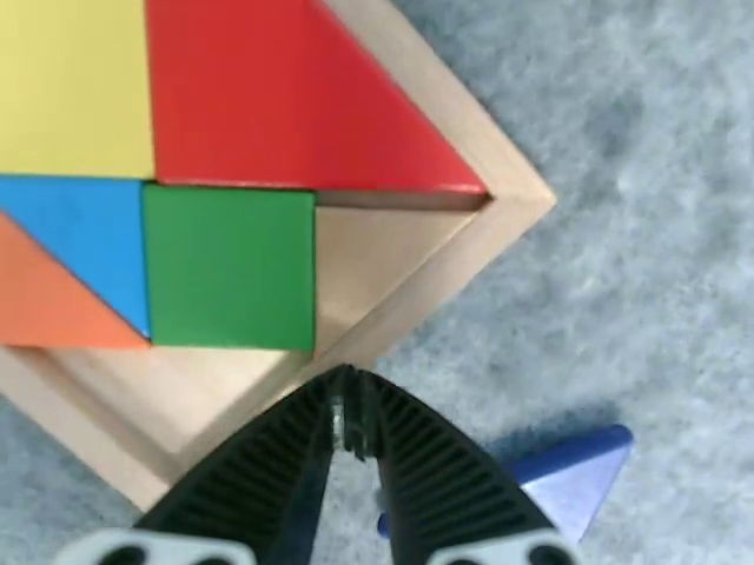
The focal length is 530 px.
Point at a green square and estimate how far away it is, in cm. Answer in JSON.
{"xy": [229, 252], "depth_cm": 11.2}
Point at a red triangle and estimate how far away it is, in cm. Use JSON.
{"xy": [268, 94], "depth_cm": 10.5}
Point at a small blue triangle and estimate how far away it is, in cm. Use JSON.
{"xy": [569, 479], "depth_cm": 13.0}
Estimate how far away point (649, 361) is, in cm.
12.9
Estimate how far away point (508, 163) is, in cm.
11.0
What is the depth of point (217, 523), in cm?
8.0
